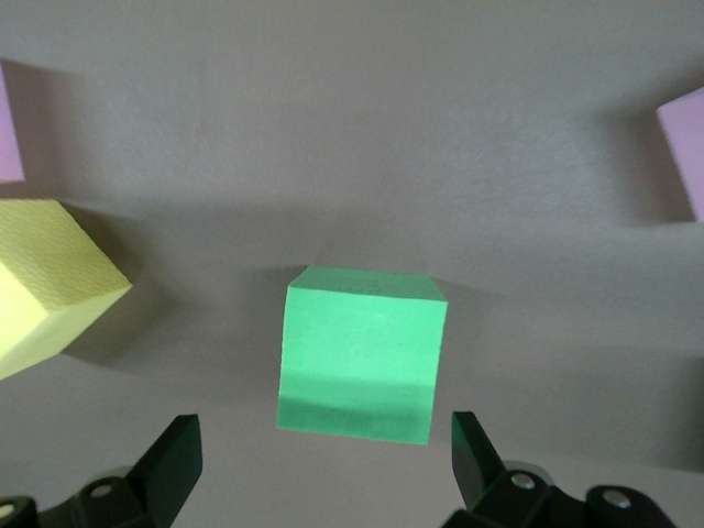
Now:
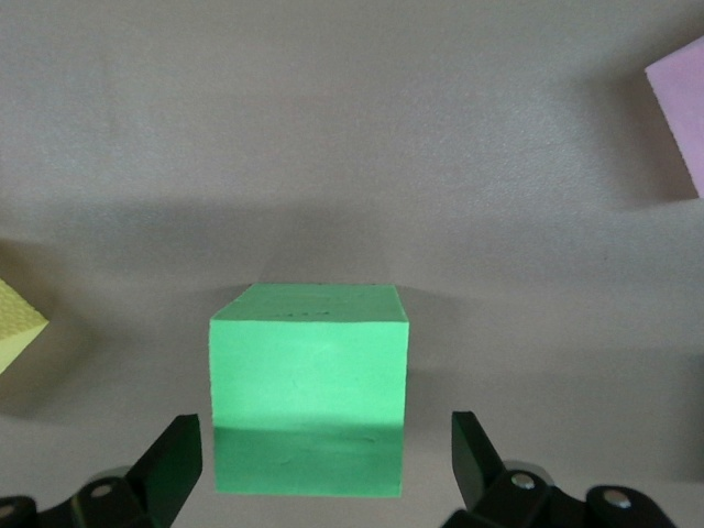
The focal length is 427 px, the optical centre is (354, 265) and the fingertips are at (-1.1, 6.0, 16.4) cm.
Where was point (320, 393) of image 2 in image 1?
[370, 353]
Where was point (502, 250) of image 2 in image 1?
[523, 253]
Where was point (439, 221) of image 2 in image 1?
[471, 225]
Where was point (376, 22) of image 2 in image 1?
[432, 53]
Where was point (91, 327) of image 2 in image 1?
[168, 292]
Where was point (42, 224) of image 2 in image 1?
[135, 202]
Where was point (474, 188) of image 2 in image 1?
[503, 199]
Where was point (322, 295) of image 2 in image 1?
[371, 278]
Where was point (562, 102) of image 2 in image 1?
[584, 132]
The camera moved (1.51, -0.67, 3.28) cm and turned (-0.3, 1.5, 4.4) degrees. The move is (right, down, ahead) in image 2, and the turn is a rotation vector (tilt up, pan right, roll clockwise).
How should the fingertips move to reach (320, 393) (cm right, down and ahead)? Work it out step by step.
In image 1: (370, 353)
Lens distortion: small
Without the rotation = (370, 353) rotated by (0.3, -1.5, -4.4) degrees = (365, 350)
Disparity in x = 365 - 320 = 45 px
Pixels from centre = 365 - 354 = 11 px
Depth = (focal length × move right - pixels from centre × move ahead) / disparity = (427 × 1.51 - 11 × 3.28) / 45 = (644.77 - 36.08) / 45 = 608.69 / 45 = 13.5 cm
Right of the camera = (x - centre x) × depth / focal length = (320 - 354) × 13.5 / 427 = -1.1 cm
Down from the camera = (y - centre y) × depth / focal length = (393 - 265) × 13.5 / 427 = 4.0 cm
Offset = (right, down, depth) - fingertips = (-1.1, 4.0, 13.5) - (-1.1, 6.0, 16.4) = (0.0, -2.0, -2.9) cm
Between the fingers? no
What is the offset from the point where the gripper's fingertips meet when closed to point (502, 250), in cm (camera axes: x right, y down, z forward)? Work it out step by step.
In image 1: (523, 253)
Lens distortion: small
Without the rotation = (523, 253) rotated by (0.3, -1.5, -4.4) degrees = (509, 239)
Disparity in y = 239 - 250 = -11 px
Pixels from centre = 239 - 265 = -26 px
Depth = (focal length × move down - pixels from centre × move ahead) / disparity = (427 × (-0.67) - (-26) × 3.28) / (-11) = (-286.09 - (-85.28)) / (-11) = -200.81 / (-11) = 18.3 cm
Right of the camera = (x - centre x) × depth / focal length = (502 - 354) × 18.3 / 427 = 6.3 cm
Down from the camera = (y - centre y) × depth / focal length = (250 - 265) × 18.3 / 427 = -0.6 cm
Offset = (right, down, depth) - fingertips = (6.3, -0.6, 18.3) - (-1.1, 6.0, 16.4) = (7.4, -6.6, 1.9) cm
Between the fingers? no
